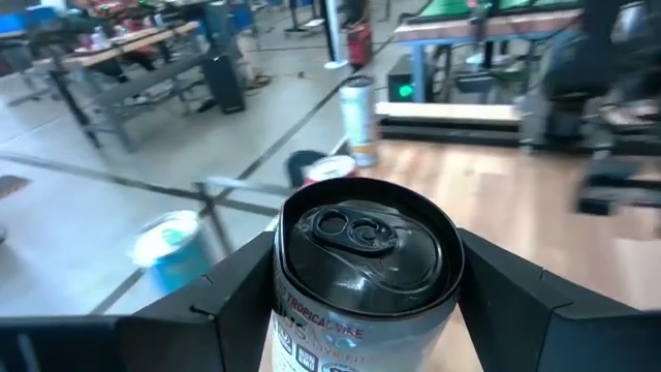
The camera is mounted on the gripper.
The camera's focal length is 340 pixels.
Question: Please tell me the depth of the spot at (x=156, y=214) as seen from the camera. Measure in meters.
Answer: 2.22 m

Question: Tell me the distance from the camera to the spot at (x=206, y=172). Measure in meters.
Answer: 2.60 m

Question: From where the camera sits, does the spot at (x=586, y=148) lie nearer than the spot at (x=541, y=313)?
Answer: No

